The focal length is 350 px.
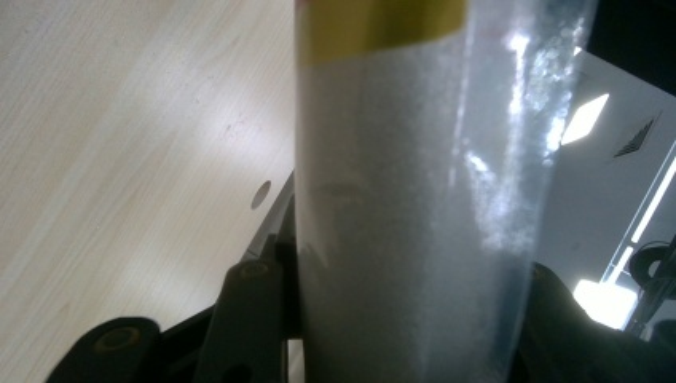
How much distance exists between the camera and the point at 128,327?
0.207 feet

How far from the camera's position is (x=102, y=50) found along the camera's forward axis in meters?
0.180

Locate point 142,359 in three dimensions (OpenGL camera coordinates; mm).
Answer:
(-32, -28, -57)

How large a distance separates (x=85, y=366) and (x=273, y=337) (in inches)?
1.16

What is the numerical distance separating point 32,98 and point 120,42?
0.170 feet

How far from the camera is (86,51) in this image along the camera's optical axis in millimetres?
173

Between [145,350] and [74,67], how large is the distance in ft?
0.570

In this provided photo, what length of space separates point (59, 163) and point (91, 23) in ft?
0.257

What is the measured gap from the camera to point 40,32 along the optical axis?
15.0 cm

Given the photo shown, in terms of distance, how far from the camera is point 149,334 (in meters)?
0.062

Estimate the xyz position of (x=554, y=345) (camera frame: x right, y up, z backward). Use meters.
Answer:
(0.037, -0.026, -0.058)

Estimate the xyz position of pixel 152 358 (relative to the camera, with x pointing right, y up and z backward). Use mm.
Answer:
(-33, -29, -61)

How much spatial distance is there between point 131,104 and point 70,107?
1.54 inches

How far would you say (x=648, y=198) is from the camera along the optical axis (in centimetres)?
202.1

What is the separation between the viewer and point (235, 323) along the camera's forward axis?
0.204 feet

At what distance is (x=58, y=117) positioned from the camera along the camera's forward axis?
0.581 feet

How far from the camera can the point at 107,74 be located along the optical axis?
0.624 ft
